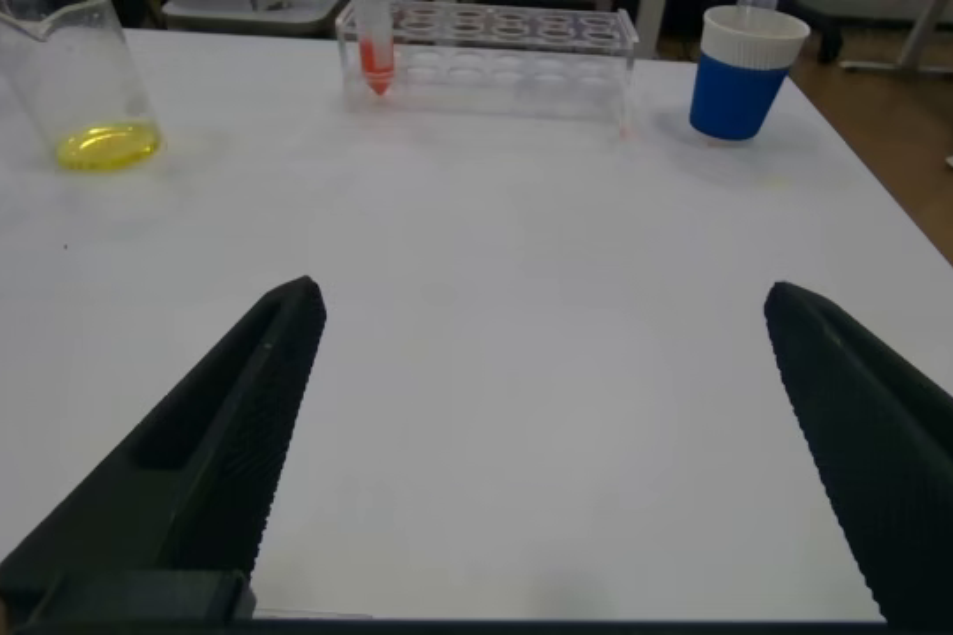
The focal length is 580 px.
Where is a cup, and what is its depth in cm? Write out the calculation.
Pixel: (750, 60)
Edges: (697, 67), (782, 79)
Apparent size = sqrt((782 - 697)**2 + (79 - 67)**2) = 86 px
Real size ~ 6.5 cm
Depth = focal length * real size / apparent size = 580 * 6.5 / 86 = 43.8 cm
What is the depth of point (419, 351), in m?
0.302
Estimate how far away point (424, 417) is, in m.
0.273
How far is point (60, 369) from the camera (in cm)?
28.2
